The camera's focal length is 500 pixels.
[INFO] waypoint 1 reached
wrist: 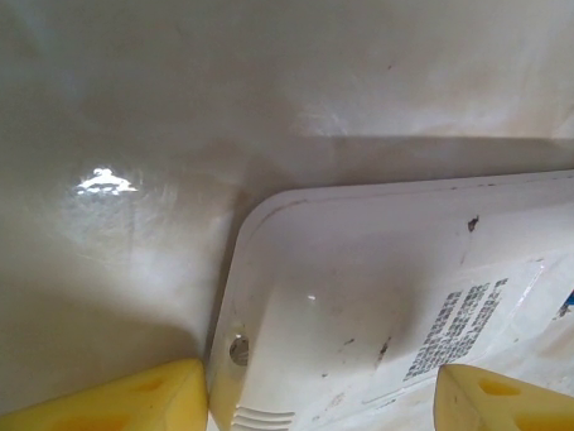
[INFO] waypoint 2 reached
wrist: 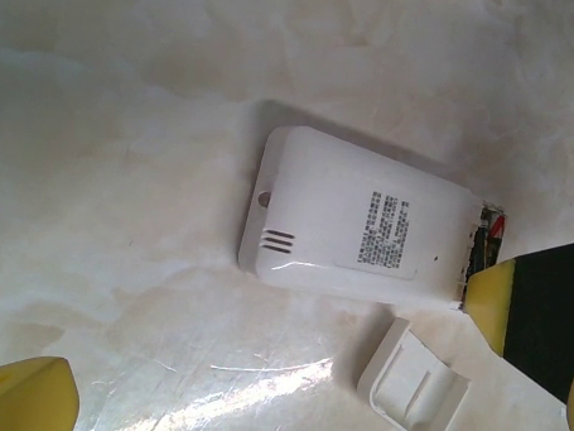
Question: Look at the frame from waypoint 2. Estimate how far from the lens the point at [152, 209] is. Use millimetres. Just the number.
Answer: 154

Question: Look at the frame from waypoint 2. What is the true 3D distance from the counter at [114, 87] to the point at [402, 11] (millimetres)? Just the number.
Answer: 119

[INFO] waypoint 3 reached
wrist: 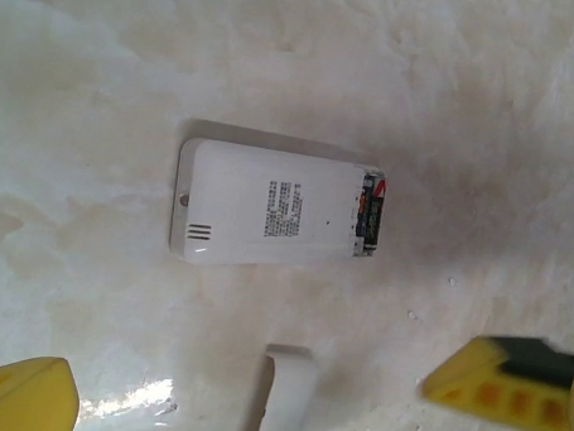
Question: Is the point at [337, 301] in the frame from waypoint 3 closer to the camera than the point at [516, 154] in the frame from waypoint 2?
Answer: no

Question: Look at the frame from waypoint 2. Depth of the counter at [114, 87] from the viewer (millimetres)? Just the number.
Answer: 145

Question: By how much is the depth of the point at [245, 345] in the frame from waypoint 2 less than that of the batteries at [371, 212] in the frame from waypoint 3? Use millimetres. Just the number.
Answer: 103

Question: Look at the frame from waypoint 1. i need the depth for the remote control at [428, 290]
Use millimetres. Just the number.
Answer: 85

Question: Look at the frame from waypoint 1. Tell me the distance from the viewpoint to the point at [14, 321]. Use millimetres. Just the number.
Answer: 73

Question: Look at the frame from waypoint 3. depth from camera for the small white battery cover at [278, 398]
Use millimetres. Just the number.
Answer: 269

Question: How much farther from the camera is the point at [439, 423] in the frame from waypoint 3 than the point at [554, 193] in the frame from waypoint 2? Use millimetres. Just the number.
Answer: 123

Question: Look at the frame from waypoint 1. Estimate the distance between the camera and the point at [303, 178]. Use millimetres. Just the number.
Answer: 83

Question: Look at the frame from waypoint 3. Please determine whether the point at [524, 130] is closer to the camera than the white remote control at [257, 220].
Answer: no

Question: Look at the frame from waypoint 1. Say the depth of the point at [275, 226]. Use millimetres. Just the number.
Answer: 75

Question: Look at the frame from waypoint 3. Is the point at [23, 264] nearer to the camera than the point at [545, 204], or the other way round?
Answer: point at [23, 264]

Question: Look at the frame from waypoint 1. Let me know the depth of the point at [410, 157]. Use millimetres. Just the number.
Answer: 92

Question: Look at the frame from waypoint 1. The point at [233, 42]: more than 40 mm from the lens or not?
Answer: yes

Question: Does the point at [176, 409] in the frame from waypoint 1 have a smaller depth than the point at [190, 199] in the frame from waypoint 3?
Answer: yes

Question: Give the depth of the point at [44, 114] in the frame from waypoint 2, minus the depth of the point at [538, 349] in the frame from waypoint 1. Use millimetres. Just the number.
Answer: -64

